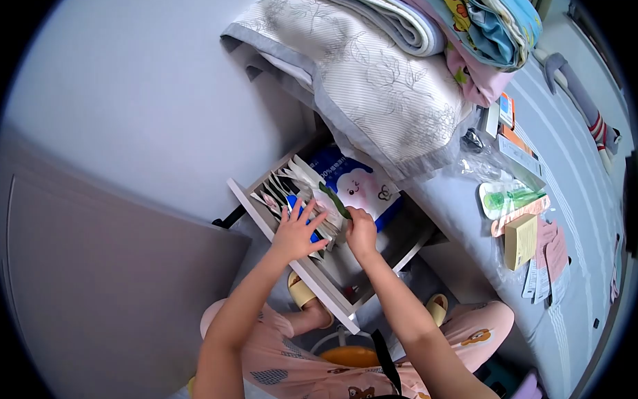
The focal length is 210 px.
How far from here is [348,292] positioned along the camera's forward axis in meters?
0.629

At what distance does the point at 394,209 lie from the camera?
621 mm

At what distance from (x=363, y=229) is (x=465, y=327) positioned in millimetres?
334

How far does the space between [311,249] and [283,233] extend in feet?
0.227

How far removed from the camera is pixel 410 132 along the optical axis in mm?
265

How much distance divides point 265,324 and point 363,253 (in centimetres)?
26.7

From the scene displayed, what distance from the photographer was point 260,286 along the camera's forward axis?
1.134ft

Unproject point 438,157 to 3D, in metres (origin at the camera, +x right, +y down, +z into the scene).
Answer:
(0.166, -0.059, 0.257)

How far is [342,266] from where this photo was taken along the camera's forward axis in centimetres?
64.9

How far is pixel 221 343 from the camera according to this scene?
25.4 centimetres

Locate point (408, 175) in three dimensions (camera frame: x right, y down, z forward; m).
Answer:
(0.147, -0.039, 0.324)

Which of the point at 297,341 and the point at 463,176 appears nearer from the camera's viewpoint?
the point at 463,176

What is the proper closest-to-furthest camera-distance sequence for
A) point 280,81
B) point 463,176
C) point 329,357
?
point 463,176, point 280,81, point 329,357

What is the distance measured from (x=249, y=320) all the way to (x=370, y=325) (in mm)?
559

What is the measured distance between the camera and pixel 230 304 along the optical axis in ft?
1.007

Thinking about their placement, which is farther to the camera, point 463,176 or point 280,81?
point 280,81

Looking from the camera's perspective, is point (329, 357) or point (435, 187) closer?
point (435, 187)

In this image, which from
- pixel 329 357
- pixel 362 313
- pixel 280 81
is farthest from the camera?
pixel 362 313

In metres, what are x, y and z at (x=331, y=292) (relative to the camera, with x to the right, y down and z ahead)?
(0.032, 0.233, 0.495)

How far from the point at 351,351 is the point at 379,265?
30.7 centimetres

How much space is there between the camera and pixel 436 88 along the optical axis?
0.712 ft

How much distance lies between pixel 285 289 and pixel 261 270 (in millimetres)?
438

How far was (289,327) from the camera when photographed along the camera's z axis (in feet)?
1.553
